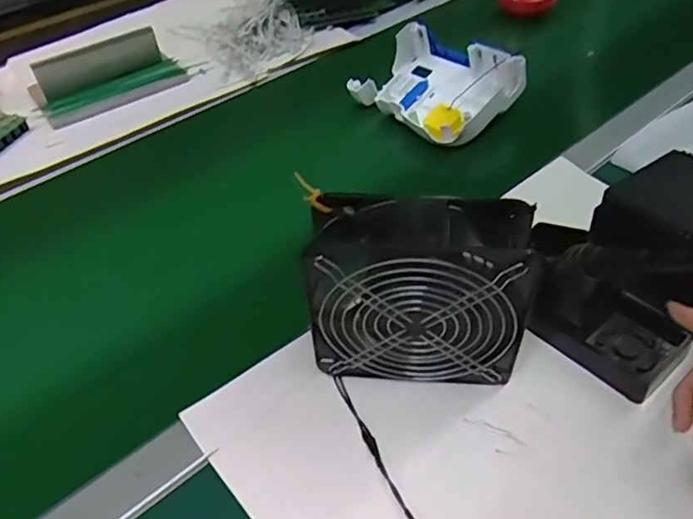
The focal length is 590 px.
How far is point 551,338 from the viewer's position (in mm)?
475

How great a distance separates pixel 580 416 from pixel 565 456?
0.037 m

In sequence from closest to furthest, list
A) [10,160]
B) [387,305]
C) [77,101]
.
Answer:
[387,305] < [10,160] < [77,101]

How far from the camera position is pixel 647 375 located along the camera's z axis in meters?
0.442

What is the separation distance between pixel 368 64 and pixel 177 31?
0.329 metres

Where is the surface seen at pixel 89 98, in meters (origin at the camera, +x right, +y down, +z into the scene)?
(-0.355, -0.221, 0.808)

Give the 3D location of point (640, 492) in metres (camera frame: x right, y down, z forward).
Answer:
(0.199, 0.158, 0.395)

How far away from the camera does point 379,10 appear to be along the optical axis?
0.943 meters

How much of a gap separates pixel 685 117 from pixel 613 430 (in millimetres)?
358

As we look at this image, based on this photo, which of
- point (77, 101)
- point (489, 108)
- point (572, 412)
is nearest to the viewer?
point (572, 412)

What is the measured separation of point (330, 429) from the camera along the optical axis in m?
0.440

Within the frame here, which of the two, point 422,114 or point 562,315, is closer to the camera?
point 562,315

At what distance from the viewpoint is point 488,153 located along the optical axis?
706 millimetres

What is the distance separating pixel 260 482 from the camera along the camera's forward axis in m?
0.416

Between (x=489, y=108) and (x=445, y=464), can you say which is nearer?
(x=445, y=464)

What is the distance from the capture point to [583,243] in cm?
45.7

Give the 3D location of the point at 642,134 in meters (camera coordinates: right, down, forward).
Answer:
(0.310, -0.131, 0.611)

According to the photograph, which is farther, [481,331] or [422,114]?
[422,114]

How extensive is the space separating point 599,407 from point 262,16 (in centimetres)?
73.7

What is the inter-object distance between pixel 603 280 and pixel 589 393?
89 millimetres

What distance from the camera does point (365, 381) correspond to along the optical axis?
0.458 metres

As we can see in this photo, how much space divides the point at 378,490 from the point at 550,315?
0.196 metres

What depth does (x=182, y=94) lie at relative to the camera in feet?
2.669
